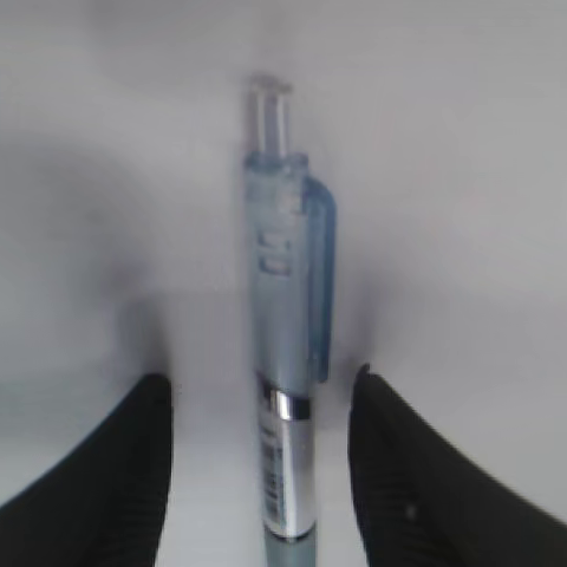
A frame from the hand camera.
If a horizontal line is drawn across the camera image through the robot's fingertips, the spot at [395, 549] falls below it.
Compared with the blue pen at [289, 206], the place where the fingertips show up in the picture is lower.
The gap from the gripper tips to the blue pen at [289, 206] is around 2.0 inches.
